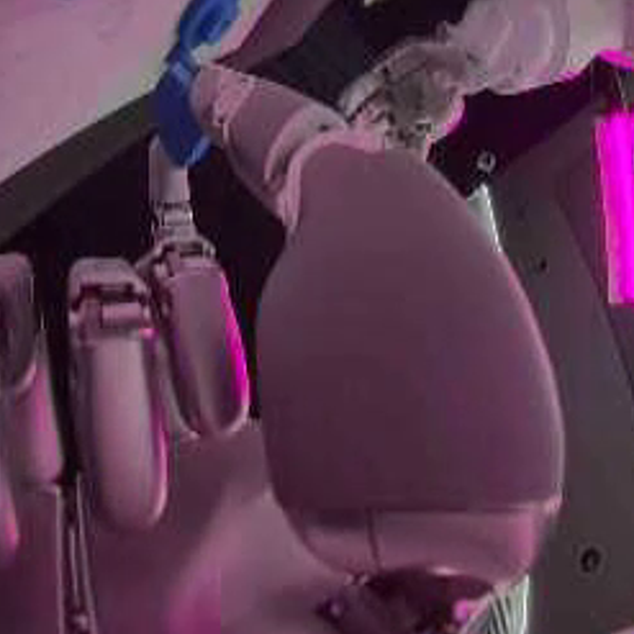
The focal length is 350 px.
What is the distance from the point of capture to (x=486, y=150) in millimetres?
2471

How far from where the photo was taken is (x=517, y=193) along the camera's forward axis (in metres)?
2.328

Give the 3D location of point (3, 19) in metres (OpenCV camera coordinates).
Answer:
(-0.100, -0.073, 0.062)

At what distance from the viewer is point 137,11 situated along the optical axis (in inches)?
5.48

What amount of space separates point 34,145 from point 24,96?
0.159 ft

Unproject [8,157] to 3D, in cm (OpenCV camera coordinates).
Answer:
(-16.9, -6.3, 13.2)

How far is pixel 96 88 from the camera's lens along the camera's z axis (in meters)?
0.165

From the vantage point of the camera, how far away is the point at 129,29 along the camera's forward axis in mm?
147

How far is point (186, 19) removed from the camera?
185mm

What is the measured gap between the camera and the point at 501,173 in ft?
8.382

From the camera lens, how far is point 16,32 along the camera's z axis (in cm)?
7.3

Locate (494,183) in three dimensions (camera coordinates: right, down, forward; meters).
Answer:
(1.459, -0.786, 2.562)

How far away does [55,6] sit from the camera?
3.20 inches
